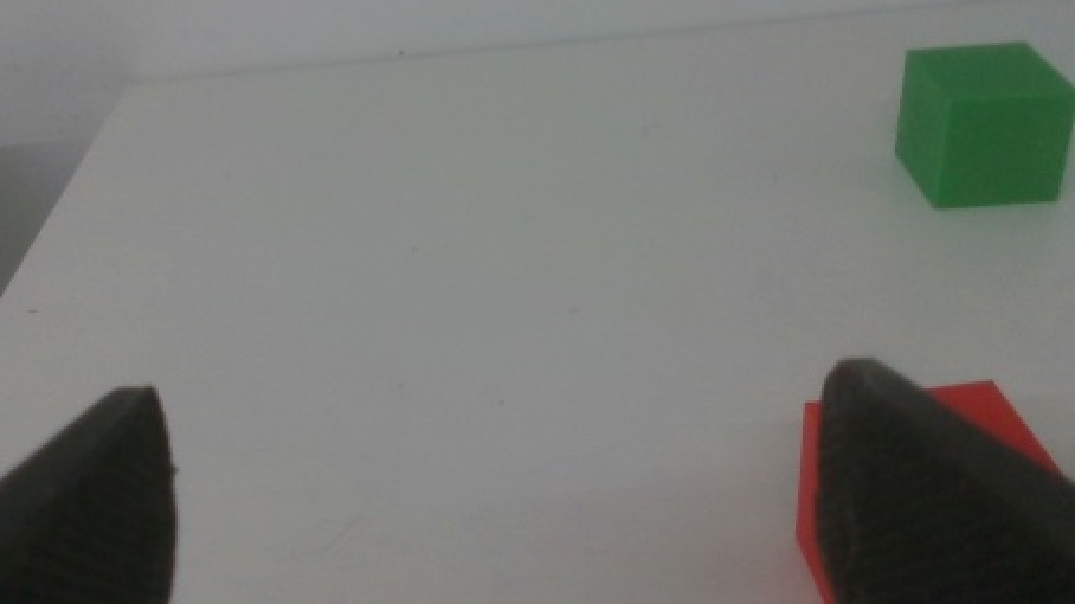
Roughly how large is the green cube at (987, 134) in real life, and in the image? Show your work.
Real size ≈ 7.1 cm
Edge pixels: (987, 46), (987, 204)
Size in pixels = 204 - 46 = 158 px
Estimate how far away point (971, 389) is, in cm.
27.9
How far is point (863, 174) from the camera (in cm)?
48.8
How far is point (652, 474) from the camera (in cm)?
33.7
